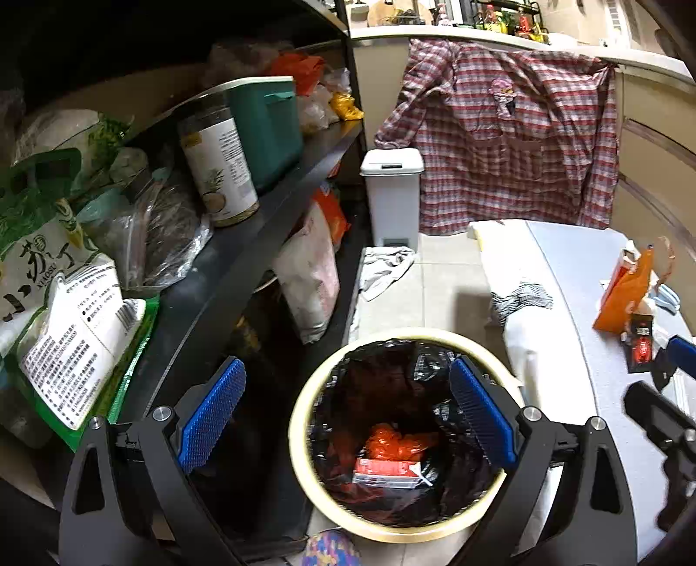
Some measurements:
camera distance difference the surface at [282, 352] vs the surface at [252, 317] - 8 cm.
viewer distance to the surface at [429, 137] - 86 cm.
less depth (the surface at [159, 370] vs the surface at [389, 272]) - The surface at [159, 370].
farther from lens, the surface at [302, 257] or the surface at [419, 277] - The surface at [419, 277].
